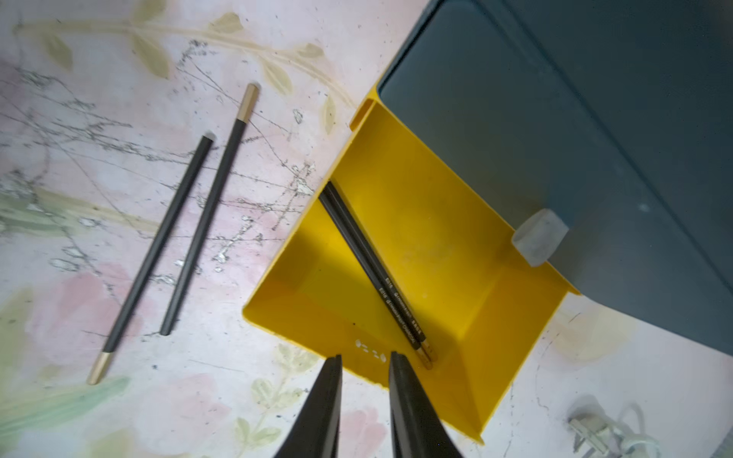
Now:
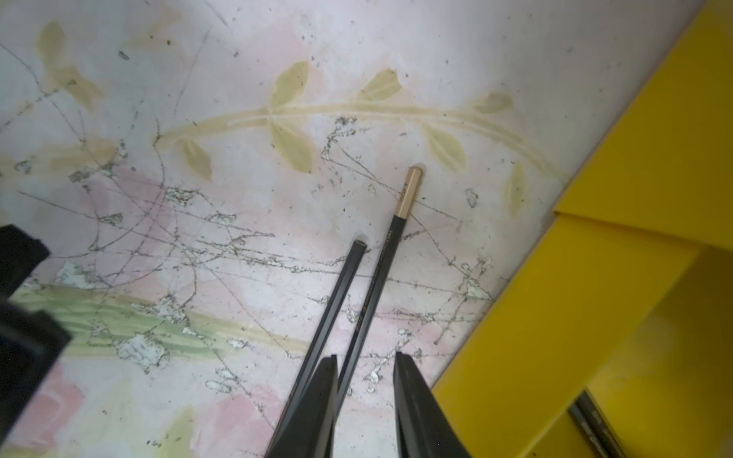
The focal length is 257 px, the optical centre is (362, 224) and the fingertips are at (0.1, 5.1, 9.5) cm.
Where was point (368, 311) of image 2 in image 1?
[212, 198]
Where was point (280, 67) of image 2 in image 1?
out of view
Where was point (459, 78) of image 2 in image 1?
[286, 29]
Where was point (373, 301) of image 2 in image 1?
[217, 190]
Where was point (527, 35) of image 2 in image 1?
[332, 11]
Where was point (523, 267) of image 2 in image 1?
[335, 170]
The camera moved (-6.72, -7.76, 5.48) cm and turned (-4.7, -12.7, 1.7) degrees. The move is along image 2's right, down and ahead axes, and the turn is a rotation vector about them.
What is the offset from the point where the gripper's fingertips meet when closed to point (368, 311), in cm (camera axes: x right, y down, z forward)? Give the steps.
Match in image 1: (212, 198)
Lens distortion: small
Without the rotation = (212, 198) rotated by (4.7, 12.7, -1.7) degrees = (279, 183)
Parallax in y = 183 - 311 = -128 px
Pixels from centre = 183 - 224 = -41 px
Depth = (focal length * move down - pixels from centre * move ahead) / parallax = (257 * (-7.76) - (-41) * 5.48) / (-128) = (-1994.32 - (-224.68)) / (-128) = -1769.64 / (-128) = 13.8 cm
Right of the camera ~ 0.3 cm
Down from the camera ~ 4.4 cm
Offset = (right, down, depth) - fingertips = (0.3, 4.4, 13.8) - (0.1, 5.1, 9.5) = (0.2, -0.7, 4.3) cm
Is that point where the fingertips would close? no
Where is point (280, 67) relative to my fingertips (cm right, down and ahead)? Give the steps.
Match in image 1: out of view, so can't triangulate
Depth ~ 12.6 cm
Right of the camera ~ -4.1 cm
Down from the camera ~ -7.2 cm
Offset = (right, down, depth) - fingertips = (-4.1, -7.2, 12.6) - (0.1, 5.1, 9.5) = (-4.2, -12.3, 3.1) cm
Is that point where the fingertips would close? no
